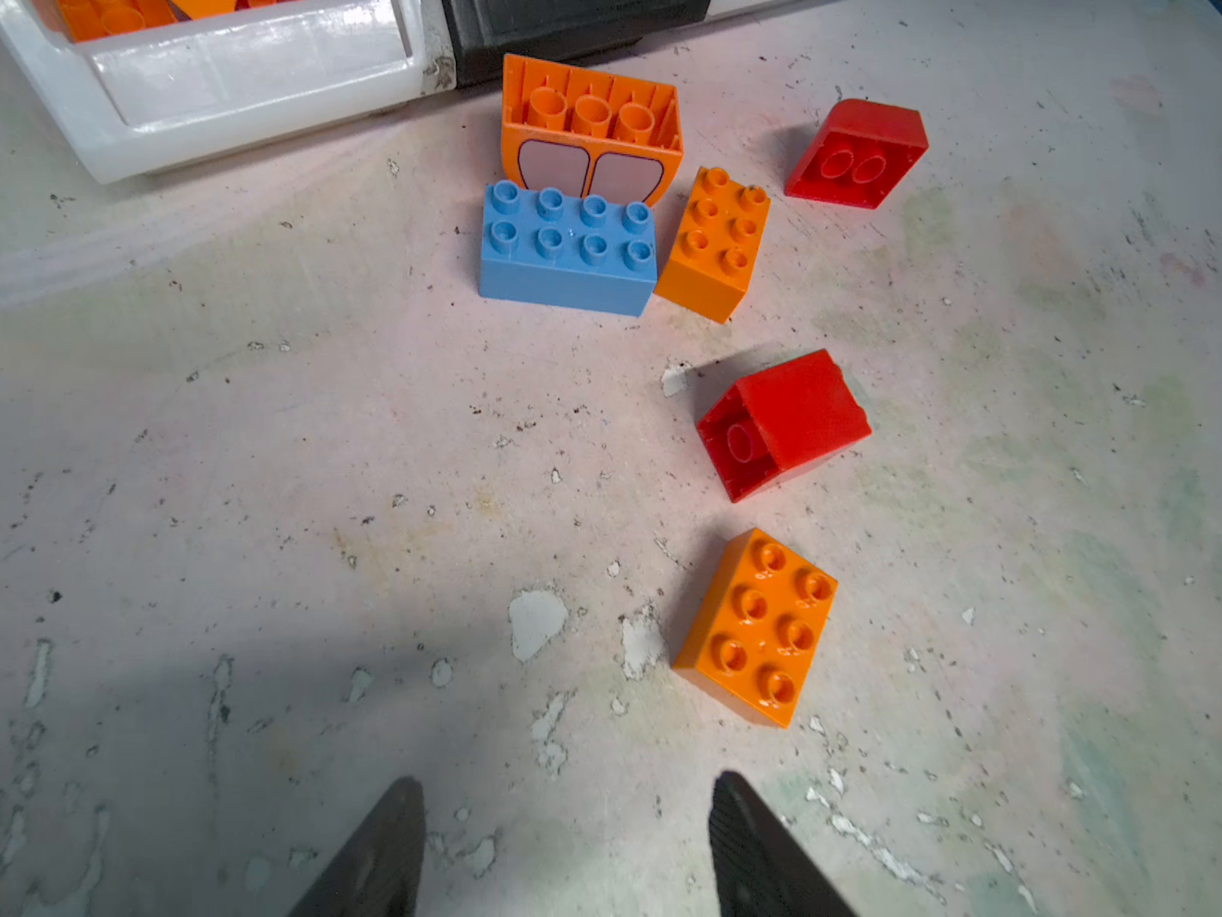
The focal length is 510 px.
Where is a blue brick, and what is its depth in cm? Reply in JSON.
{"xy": [565, 250], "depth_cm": 18.3}
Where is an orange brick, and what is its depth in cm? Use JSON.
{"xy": [723, 224], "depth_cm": 20.0}
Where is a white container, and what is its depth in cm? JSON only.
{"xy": [163, 97], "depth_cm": 15.1}
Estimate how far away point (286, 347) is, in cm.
17.4
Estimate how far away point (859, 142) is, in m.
0.220
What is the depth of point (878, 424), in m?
0.211
